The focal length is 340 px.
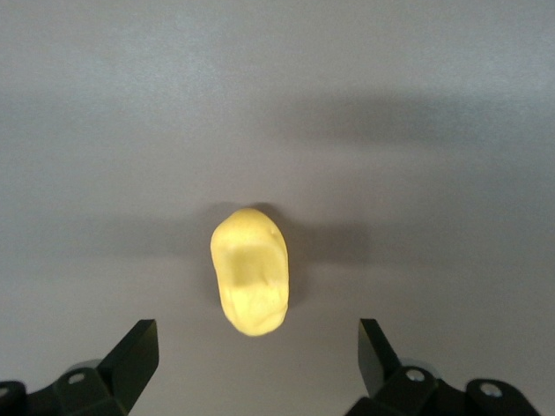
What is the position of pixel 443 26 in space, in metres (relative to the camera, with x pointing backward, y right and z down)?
(-0.217, 0.106, -0.116)

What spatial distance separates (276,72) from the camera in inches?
9.09

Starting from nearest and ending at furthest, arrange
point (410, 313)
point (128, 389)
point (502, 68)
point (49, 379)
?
point (128, 389) < point (502, 68) < point (410, 313) < point (49, 379)

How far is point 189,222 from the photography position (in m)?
0.268

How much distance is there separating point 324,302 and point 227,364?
0.358 ft

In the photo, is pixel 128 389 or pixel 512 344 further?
pixel 512 344

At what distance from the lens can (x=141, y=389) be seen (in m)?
0.134

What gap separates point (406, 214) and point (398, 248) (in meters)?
0.029

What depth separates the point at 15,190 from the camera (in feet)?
0.882

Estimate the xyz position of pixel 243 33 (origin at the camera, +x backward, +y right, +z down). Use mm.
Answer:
(-225, -22, -115)

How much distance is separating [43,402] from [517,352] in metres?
0.341

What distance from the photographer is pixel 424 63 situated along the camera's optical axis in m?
0.224

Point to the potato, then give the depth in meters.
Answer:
(250, 271), 0.224 meters

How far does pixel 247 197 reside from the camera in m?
0.259

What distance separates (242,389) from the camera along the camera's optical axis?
1.041ft

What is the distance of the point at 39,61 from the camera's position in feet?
0.780

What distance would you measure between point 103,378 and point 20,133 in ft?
0.741
